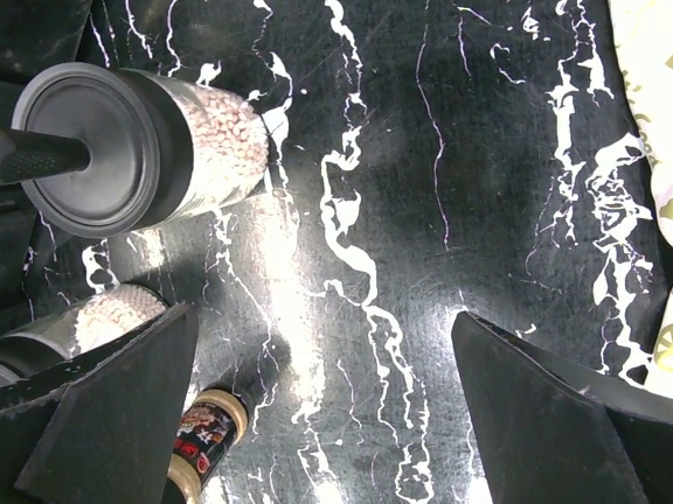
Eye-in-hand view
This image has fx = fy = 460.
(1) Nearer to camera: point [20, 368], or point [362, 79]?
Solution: Point [20, 368].
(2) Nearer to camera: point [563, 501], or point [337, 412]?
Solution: Point [563, 501].
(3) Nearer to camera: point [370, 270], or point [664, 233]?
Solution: Point [664, 233].
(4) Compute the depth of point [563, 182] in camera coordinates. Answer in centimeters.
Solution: 23.0 centimetres.
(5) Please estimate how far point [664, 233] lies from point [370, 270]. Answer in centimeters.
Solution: 14.0 centimetres.
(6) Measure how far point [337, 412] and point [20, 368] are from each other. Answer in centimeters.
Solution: 17.4 centimetres.
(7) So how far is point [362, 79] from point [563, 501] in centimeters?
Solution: 21.0 centimetres.
